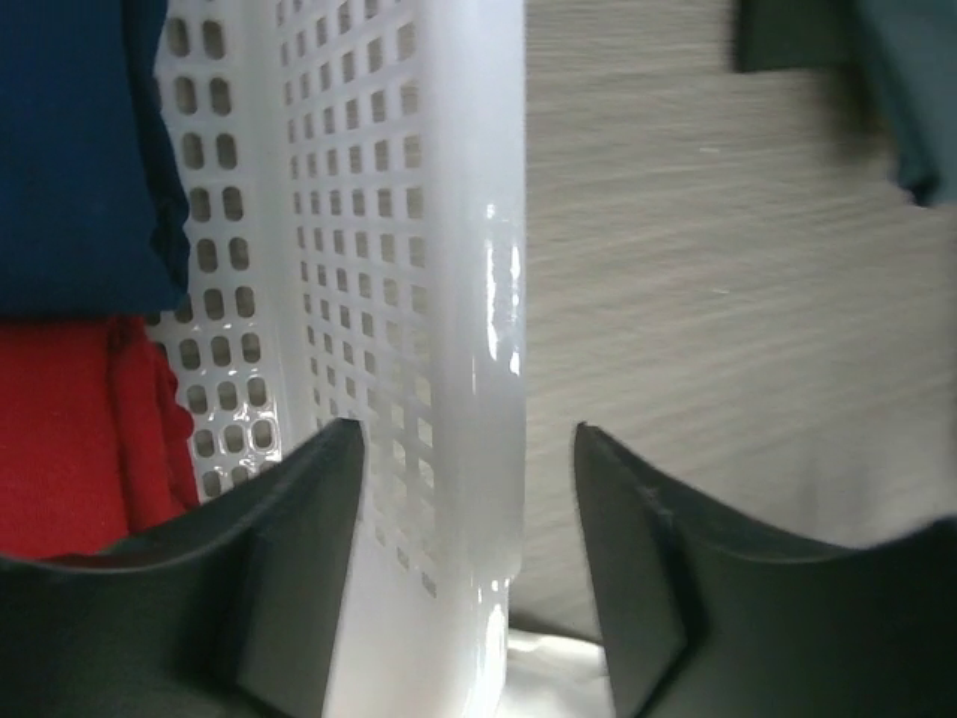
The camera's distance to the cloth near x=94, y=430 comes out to 14.3 centimeters.
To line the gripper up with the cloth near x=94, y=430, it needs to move 9.2 centimeters to the left.
